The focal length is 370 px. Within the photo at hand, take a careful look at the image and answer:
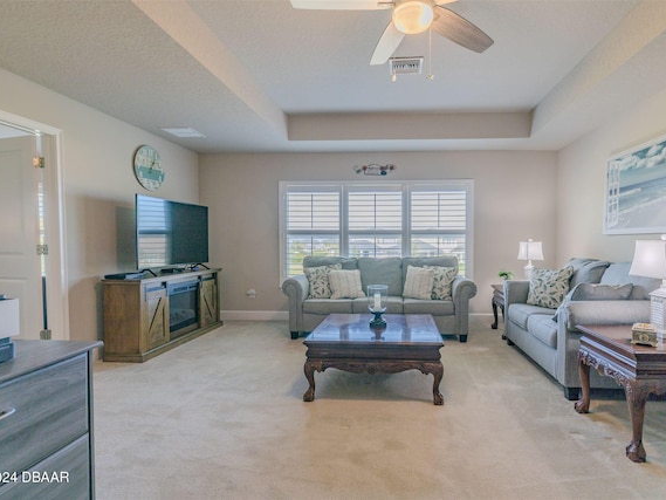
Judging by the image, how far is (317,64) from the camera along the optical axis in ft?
10.9

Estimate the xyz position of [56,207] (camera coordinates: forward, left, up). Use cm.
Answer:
(335, 243, 37)

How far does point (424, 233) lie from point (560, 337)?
9.18 feet

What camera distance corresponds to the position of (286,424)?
236 centimetres

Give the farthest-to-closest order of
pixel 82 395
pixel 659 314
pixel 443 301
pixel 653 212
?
pixel 443 301, pixel 653 212, pixel 659 314, pixel 82 395

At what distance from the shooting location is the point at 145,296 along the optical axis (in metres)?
3.77

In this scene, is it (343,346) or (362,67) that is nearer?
(343,346)

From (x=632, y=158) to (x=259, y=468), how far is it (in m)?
4.08

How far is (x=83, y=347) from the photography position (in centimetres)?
131

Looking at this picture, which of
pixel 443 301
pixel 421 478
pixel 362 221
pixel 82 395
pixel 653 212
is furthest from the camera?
pixel 362 221

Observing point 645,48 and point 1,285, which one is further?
point 1,285

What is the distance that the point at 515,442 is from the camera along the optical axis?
82.2 inches

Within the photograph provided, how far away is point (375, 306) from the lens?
3.15 m

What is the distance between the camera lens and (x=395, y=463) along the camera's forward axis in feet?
6.29

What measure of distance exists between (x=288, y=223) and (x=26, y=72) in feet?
10.8

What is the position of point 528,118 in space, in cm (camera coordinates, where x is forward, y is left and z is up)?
(447, -244, 163)

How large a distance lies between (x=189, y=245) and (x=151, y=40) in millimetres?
2709

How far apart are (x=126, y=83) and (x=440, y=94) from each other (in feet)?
9.80

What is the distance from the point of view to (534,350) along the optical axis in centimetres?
327

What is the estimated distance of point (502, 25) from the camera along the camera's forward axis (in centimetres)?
266

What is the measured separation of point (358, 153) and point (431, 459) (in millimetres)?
4275

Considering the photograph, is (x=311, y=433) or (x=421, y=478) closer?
(x=421, y=478)

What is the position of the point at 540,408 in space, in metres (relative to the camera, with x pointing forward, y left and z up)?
(2.52, -1.46, -1.11)
